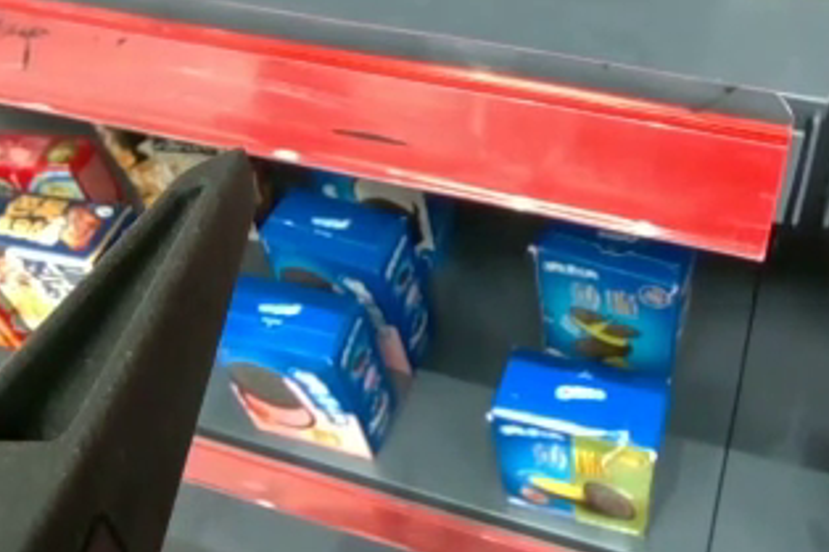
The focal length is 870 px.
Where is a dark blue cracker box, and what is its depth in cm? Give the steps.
Position in the image: (576, 418)
Edges: (490, 422), (655, 458)
Size in pixels = √((655 − 490)² + (458 − 422)²) = 169 px
Actual size ≈ 9.4 cm
Distance from the camera = focal length × actual size / size in pixels = 870 × 9.4 / 169 = 48.4 cm
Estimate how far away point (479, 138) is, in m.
0.257
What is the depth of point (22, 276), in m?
0.587
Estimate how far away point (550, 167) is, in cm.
25.3
